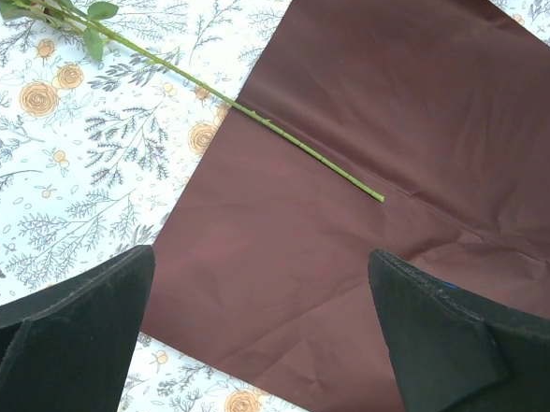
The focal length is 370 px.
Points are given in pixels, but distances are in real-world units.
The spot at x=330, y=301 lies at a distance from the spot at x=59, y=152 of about 0.342 m.
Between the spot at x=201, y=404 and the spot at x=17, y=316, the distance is 0.380 m.
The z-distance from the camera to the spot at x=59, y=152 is 0.385 m.
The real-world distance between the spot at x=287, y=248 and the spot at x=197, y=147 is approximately 0.153 m.
